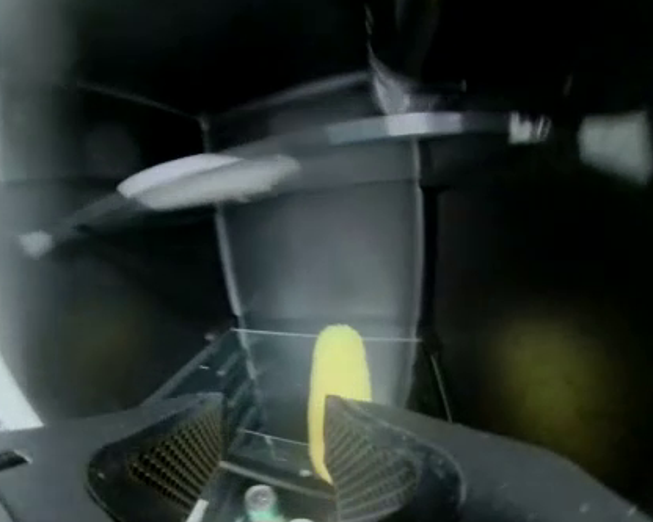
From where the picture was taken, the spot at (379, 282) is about 323 mm away.
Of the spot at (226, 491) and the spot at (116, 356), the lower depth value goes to the spot at (116, 356).
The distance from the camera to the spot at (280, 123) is 290 mm.
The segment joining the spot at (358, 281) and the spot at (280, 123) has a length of 237 mm.
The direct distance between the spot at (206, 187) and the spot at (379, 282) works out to 242 mm.
